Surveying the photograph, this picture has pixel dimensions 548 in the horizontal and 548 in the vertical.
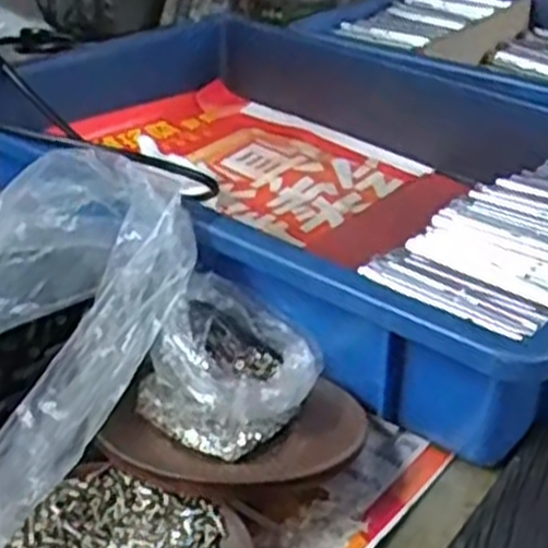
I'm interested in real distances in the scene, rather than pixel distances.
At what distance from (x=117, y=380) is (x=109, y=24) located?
506 millimetres

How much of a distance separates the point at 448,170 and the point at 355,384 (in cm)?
28.3

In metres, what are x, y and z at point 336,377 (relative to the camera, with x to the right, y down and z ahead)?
(0.030, 0.049, 0.412)

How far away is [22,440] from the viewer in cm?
34.7

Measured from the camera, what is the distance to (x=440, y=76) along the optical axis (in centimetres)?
62.5

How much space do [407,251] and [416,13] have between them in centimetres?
43.3

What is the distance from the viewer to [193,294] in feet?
1.37

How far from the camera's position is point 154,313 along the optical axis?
0.39 meters

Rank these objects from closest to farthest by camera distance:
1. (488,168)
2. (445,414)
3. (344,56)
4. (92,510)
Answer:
(92,510) → (445,414) → (488,168) → (344,56)

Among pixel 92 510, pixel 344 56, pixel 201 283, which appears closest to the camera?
pixel 92 510

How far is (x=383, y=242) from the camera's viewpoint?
554 mm

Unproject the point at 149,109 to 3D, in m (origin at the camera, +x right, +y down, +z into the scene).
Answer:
(-0.106, -0.140, 0.747)

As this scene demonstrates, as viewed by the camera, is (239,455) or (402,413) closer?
(239,455)

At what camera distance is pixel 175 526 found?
0.33 meters

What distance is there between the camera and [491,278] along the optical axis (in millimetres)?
442

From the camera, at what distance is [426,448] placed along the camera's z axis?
390 millimetres

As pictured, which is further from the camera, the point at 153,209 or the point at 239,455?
the point at 153,209

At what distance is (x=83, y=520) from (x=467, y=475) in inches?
6.40

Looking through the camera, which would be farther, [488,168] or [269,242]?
[488,168]

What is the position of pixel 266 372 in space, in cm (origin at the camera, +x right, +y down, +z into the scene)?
(-0.3, 4.7, 41.7)

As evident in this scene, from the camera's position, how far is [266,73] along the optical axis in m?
0.73

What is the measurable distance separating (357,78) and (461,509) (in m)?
0.40

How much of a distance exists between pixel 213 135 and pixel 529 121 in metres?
0.26
